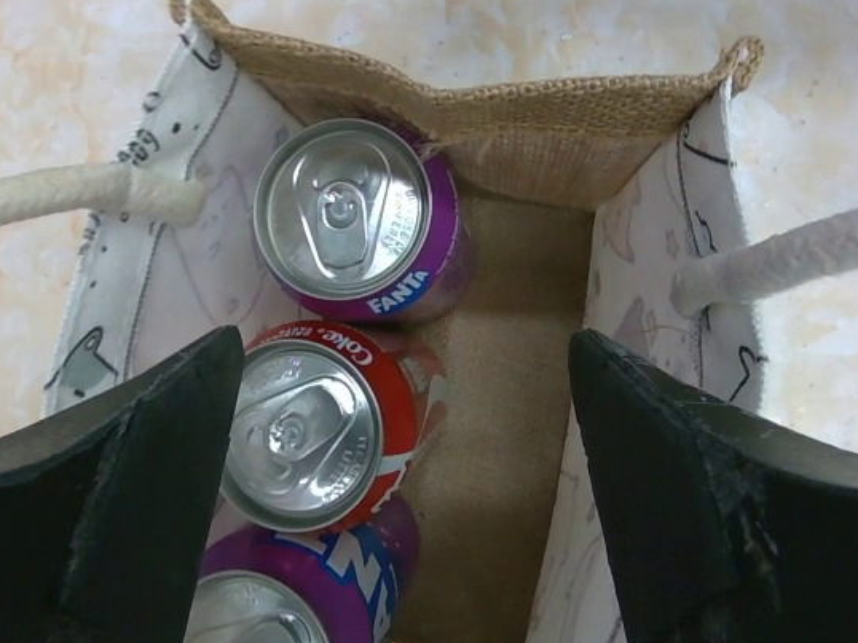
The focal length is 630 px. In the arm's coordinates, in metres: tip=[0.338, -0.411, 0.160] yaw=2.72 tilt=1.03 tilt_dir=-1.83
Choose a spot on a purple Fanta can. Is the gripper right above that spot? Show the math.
Purple Fanta can: pixel (348, 219)
Going straight down, the gripper lands at: (486, 350)
Error right in the picture ~ -0.023 m
Error up in the picture ~ 0.037 m
Picture right, in the arm's axes = (cos(yaw), sin(yaw)) = (cos(2.72), sin(2.72)) = (-0.912, 0.409)
Picture up, in the arm's axes = (-sin(yaw), cos(yaw)) = (-0.409, -0.912)
Move = error right * picture right + error up * picture up = -0.023 * (-0.912, 0.409) + 0.037 * (-0.409, -0.912) = (0.006, -0.043) m
Target = tip + move = (0.338, -0.411) + (0.006, -0.043) = (0.344, -0.454) m
Distance to move = sqrt(0.006**2 + (-0.043)**2) = 0.043 m
Lined up (within 0.02 m)? 0.043 >= 0.02, so no
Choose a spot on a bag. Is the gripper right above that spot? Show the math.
Bag: pixel (522, 141)
Going straight down, the gripper lands at: (486, 350)
Error right in the picture ~ 0.027 m
Error up in the picture ~ 0.056 m
Picture right, in the arm's axes = (cos(yaw), sin(yaw)) = (cos(2.72), sin(2.72)) = (-0.912, 0.409)
Picture up, in the arm's axes = (-sin(yaw), cos(yaw)) = (-0.409, -0.912)
Move = error right * picture right + error up * picture up = 0.027 * (-0.912, 0.409) + 0.056 * (-0.409, -0.912) = (-0.048, -0.040) m
Target = tip + move = (0.338, -0.411) + (-0.048, -0.040) = (0.290, -0.451) m
Distance to move = sqrt((-0.048)**2 + (-0.040)**2) = 0.062 m
Lined up (within 0.02 m)? 0.062 >= 0.02, so no
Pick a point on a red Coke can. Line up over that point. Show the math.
Red Coke can: pixel (316, 434)
Going straight down, the gripper lands at: (486, 350)
Error right in the picture ~ -0.032 m
Error up in the picture ~ -0.024 m
Picture right, in the arm's axes = (cos(yaw), sin(yaw)) = (cos(2.72), sin(2.72)) = (-0.912, 0.409)
Picture up, in the arm's axes = (-sin(yaw), cos(yaw)) = (-0.409, -0.912)
Move = error right * picture right + error up * picture up = -0.032 * (-0.912, 0.409) + (-0.024) * (-0.409, -0.912) = (0.039, 0.009) m
Target = tip + move = (0.338, -0.411) + (0.039, 0.009) = (0.377, -0.402) m
Distance to move = sqrt(0.039**2 + 0.009**2) = 0.040 m
Already lined up (within 0.02 m)? 0.040 >= 0.02, so no
